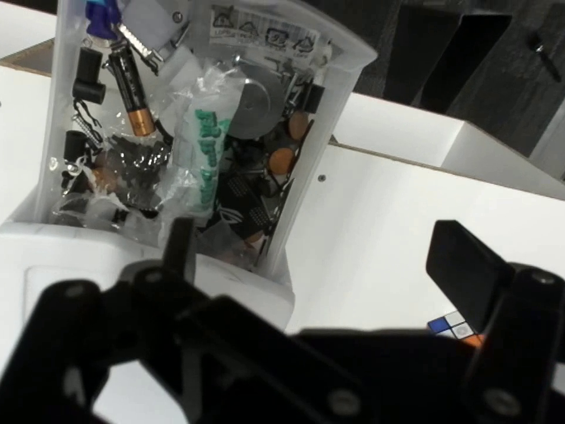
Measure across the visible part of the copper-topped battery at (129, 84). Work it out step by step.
Physical span ≈ 5.1 cm
Opposite edges: (117, 47), (146, 134)
Span in pixels = √((146 − 117)² + (134 − 47)²) = 92 px
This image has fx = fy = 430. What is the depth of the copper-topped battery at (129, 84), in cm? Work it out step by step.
Depth = focal length × physical span ÷ span in pixels = 430 × 5.1 ÷ 92 = 23.8 cm
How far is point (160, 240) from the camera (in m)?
0.257
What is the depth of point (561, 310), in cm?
9.5
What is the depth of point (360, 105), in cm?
68.4
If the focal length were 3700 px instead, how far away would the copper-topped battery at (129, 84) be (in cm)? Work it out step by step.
Depth = focal length × physical span ÷ span in pixels = 3700 × 5.1 ÷ 92 = 205.1 cm
